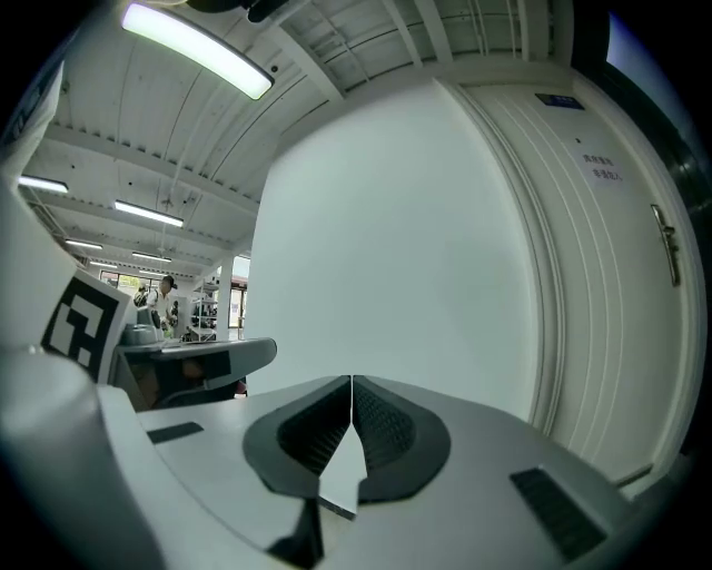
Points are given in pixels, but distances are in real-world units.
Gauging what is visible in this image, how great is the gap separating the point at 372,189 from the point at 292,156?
3.135ft

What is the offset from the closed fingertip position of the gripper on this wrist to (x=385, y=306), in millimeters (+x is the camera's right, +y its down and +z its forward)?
(113, 13, 466)

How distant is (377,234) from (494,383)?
64.0cm

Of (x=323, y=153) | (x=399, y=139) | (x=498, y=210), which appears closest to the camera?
(x=498, y=210)

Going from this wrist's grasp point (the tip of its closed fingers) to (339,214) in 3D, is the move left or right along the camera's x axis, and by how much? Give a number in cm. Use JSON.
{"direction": "left", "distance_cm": 6.3}

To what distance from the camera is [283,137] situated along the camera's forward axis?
4.294ft

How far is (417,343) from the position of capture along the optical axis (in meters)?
0.50

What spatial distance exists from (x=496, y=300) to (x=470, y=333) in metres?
0.13

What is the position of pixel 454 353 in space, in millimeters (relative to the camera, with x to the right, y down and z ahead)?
(299, 198, 444)

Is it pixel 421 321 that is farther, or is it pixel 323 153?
pixel 323 153

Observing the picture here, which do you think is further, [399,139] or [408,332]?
[399,139]

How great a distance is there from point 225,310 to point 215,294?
73.4 cm

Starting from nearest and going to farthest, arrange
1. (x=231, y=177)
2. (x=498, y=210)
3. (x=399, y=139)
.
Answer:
(x=498, y=210) → (x=399, y=139) → (x=231, y=177)

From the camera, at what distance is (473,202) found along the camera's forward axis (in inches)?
18.45

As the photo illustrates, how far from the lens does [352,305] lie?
0.64 metres

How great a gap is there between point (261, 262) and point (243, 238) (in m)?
3.30

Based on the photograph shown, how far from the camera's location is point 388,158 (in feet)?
2.16

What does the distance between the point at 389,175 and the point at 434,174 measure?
0.623 feet

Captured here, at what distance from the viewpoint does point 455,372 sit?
431 mm

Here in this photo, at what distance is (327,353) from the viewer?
0.65 metres

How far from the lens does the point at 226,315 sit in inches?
153.24

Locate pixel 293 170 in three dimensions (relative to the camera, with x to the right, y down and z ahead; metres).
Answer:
(-0.449, -0.850, 1.039)

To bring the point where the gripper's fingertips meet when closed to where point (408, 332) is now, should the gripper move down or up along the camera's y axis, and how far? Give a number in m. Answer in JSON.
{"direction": "down", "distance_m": 0.092}

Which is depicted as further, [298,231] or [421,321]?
[298,231]

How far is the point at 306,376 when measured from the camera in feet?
2.27

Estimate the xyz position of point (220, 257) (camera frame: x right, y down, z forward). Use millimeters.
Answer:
(-3891, -871, 4088)

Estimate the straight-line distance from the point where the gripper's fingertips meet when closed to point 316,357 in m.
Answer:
0.64
